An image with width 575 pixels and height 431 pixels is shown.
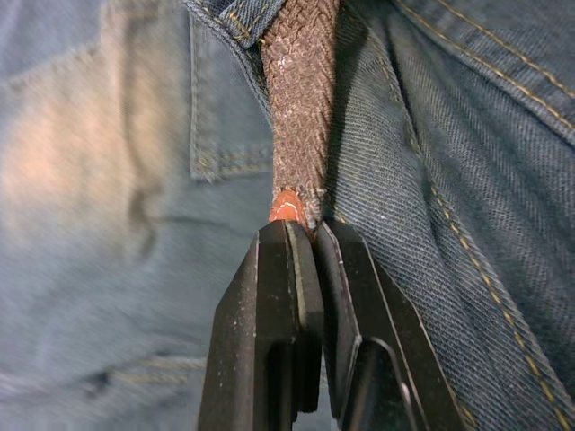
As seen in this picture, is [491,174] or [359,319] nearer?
[359,319]

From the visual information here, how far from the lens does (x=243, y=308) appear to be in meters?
0.06

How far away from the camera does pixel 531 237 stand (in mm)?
107

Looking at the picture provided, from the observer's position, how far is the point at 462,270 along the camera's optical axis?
9.0cm

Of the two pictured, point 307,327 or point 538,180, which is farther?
point 538,180

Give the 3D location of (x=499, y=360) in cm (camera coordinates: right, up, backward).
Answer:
(4.9, -3.4, -8.2)

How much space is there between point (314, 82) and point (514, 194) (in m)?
0.07

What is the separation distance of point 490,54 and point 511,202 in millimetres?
53

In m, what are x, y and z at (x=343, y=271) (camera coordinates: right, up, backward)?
(0.011, -0.011, -0.071)

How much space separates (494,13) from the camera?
4.81 inches

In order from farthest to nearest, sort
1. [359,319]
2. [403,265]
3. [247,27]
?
[247,27], [403,265], [359,319]

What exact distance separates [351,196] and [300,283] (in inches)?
1.58

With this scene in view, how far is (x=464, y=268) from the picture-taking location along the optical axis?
0.09 metres

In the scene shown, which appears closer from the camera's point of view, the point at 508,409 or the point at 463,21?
the point at 508,409

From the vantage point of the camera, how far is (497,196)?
0.368ft

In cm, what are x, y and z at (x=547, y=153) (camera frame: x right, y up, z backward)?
(8.3, 2.0, -11.1)

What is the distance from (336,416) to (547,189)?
0.317 ft

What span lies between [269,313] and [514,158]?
10.2cm

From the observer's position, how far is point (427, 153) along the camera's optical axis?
11.6 centimetres

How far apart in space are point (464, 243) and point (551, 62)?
0.07 m

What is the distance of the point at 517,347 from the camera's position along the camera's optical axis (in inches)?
3.24

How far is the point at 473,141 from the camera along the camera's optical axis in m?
0.12

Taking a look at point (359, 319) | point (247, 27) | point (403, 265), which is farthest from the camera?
point (247, 27)
